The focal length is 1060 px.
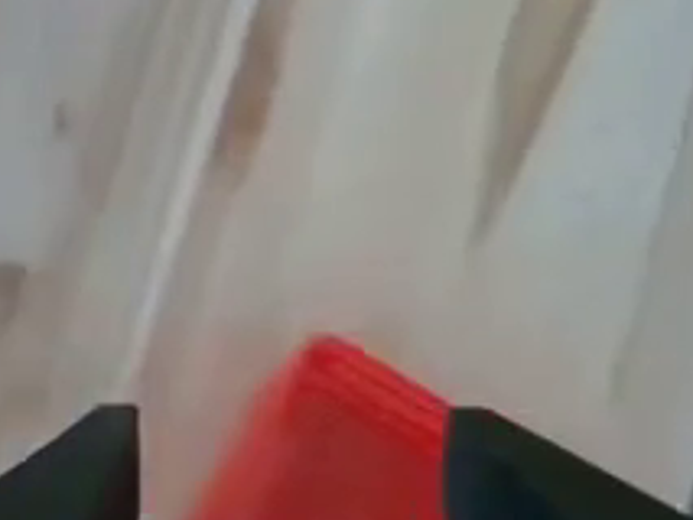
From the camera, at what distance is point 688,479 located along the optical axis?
0.44 m

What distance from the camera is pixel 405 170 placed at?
390 millimetres

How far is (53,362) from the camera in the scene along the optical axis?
34.3 centimetres

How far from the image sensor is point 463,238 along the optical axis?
1.310 feet

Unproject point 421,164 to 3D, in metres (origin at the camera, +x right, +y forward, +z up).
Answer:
(0.026, 0.393, 0.035)

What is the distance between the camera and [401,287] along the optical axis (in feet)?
1.28

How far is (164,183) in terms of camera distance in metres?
0.36

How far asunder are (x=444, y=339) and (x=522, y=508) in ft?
1.02

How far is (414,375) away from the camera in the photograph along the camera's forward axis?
1.286 ft

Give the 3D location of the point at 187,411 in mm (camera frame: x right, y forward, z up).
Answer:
(-56, 360, -52)

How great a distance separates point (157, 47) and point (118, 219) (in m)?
0.06

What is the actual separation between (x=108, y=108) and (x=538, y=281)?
0.17 meters

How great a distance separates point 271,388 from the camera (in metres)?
0.37

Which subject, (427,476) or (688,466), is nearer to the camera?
(427,476)

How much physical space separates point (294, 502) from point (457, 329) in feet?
0.29

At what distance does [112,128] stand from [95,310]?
62 millimetres

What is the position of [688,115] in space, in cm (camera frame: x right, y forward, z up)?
(13.3, 43.5, 5.7)

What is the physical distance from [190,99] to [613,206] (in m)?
0.17

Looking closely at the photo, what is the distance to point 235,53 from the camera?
367 mm
